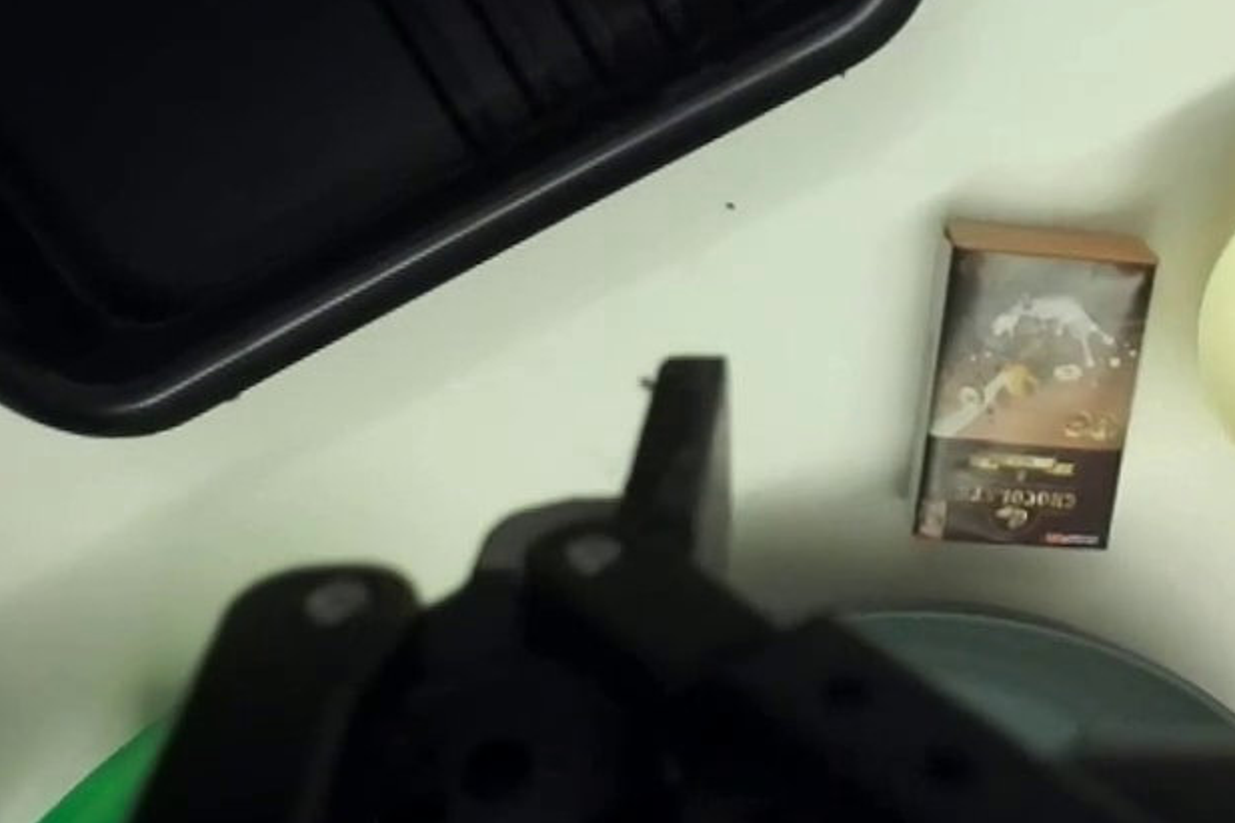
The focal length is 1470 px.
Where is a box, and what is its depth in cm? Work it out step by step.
Location: (1045, 289)
Opposite edges: (1018, 543), (1052, 228)
Apparent size = √((1052 − 1018)² + (543 − 228)²) = 317 px
Actual size ≈ 7.6 cm
Depth = focal length × actual size / apparent size = 1470 × 7.6 / 317 = 35.2 cm
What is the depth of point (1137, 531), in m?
0.378
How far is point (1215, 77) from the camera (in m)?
0.344
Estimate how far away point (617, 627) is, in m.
0.106
